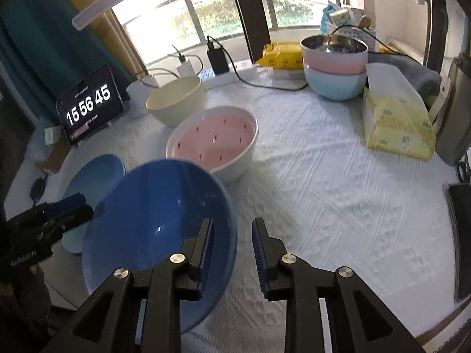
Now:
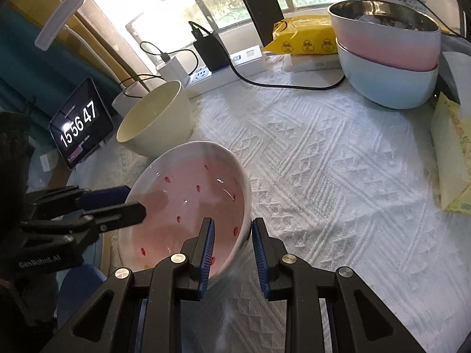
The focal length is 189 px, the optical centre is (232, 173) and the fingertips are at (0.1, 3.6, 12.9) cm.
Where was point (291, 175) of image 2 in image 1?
[272, 131]
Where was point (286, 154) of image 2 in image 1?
[269, 122]
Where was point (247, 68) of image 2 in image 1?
[243, 74]
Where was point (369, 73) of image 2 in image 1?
[321, 79]
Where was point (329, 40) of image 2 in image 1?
[299, 60]
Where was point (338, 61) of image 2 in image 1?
[303, 73]
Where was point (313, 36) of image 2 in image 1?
[290, 57]
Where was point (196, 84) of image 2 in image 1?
[203, 81]
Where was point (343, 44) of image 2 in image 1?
[306, 63]
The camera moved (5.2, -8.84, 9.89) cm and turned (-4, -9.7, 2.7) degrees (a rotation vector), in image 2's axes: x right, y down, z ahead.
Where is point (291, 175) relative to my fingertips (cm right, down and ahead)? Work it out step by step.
In image 1: (272, 131)
Lens distortion: small
Without the rotation = (272, 131) rotated by (4, 9.7, -2.7) degrees = (306, 112)
Disparity in y = 112 - 175 = -63 px
Pixels from centre = 112 - 173 = -61 px
Depth = (focal length * move down - pixels from centre * move ahead) / disparity = (189 * (-8.84) - (-61) * 9.89) / (-63) = (-1670.76 - (-603.29)) / (-63) = -1067.47 / (-63) = 16.9 cm
Right of the camera ≈ 5.5 cm
Down from the camera ≈ 0.2 cm
Offset = (right, down, depth) - fingertips = (5.5, 0.2, 16.9) - (0.1, 3.6, 12.9) = (5.4, -3.4, 4.0) cm
Between the fingers? no
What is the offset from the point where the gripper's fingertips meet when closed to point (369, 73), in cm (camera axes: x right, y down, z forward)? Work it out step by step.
In image 1: (321, 79)
Lens distortion: too large to triangulate
Depth by eye ≈ 11.3 cm
Right of the camera ≈ 11.8 cm
Down from the camera ≈ -8.6 cm
Offset = (right, down, depth) - fingertips = (11.8, -8.6, 11.3) - (0.1, 3.6, 12.9) = (11.7, -12.2, -1.6) cm
Between the fingers? no
